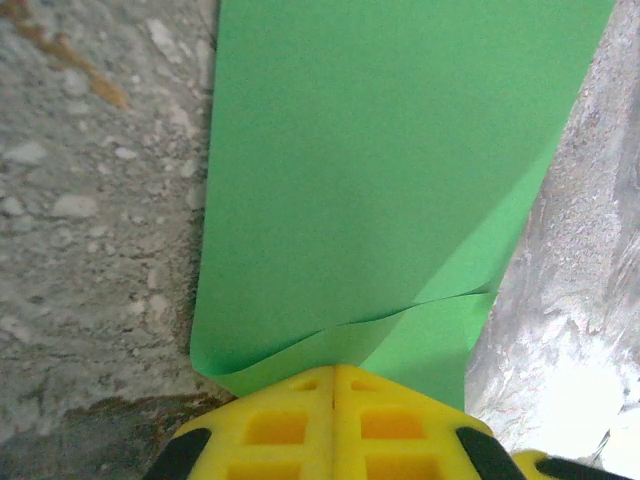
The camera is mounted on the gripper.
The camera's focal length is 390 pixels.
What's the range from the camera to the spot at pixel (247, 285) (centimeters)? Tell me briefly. It's 6.8 cm away.
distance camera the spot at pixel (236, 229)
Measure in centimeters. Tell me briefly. Roughly 6.2 cm from the viewpoint.
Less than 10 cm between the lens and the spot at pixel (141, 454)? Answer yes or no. yes
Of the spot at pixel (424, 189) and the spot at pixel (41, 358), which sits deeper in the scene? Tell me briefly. That would be the spot at pixel (424, 189).
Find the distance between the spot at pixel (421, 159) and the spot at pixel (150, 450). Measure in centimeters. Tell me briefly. I'd say 7.6 cm.
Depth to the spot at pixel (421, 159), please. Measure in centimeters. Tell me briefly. Roughly 8.2 cm from the viewpoint.
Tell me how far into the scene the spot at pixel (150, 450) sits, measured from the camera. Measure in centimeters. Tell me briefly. 6.9 cm from the camera.
